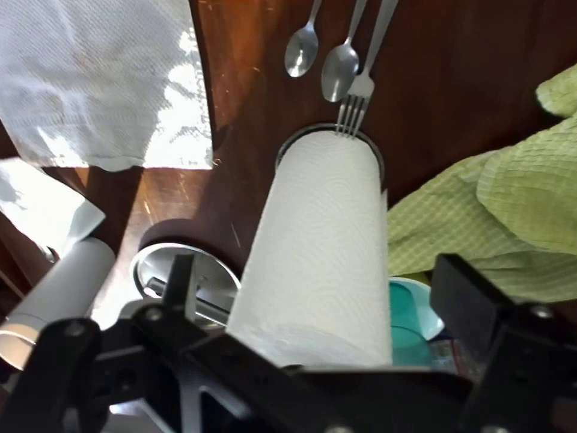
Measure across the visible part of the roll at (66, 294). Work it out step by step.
Real size ~ 20.9 cm
Opposite edges: (5, 360), (109, 248)
Apparent size = sqrt((109 - 5)**2 + (360 - 248)**2) = 153 px
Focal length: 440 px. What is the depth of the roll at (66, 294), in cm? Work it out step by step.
Depth = focal length * real size / apparent size = 440 * 20.9 / 153 = 60.1 cm
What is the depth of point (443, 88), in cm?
43.4
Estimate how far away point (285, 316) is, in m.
0.277
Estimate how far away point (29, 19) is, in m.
0.490
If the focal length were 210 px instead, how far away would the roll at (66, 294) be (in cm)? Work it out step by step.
Depth = focal length * real size / apparent size = 210 * 20.9 / 153 = 28.7 cm
